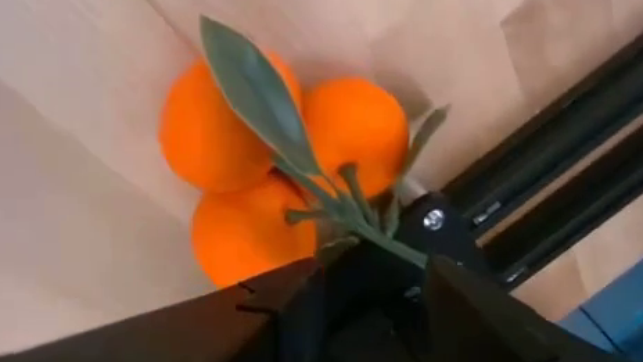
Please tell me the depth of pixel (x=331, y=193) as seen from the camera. 5.7 inches
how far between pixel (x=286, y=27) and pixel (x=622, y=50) 6.2 inches
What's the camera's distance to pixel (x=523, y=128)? 8.0 inches
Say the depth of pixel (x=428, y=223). 6.9 inches
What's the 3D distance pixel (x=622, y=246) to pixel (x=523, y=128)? 5.9 inches
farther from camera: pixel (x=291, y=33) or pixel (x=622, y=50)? pixel (x=622, y=50)
